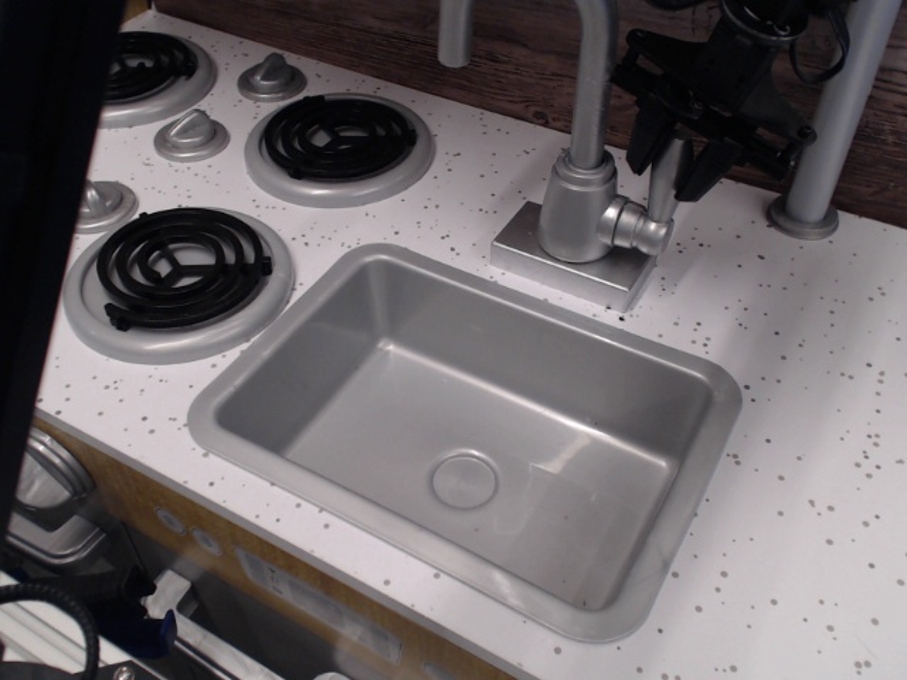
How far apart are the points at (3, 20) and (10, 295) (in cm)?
4.6
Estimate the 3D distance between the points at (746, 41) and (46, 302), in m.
0.333
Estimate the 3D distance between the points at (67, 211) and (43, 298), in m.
0.017
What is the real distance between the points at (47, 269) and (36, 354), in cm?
1.7
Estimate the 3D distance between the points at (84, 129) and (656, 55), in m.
0.337
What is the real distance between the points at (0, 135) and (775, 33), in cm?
33.2
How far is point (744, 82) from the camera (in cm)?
39.8
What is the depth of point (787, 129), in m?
0.409
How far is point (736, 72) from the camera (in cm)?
39.7
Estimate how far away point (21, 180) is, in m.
0.139
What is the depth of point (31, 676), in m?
0.258
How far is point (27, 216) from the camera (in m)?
0.143
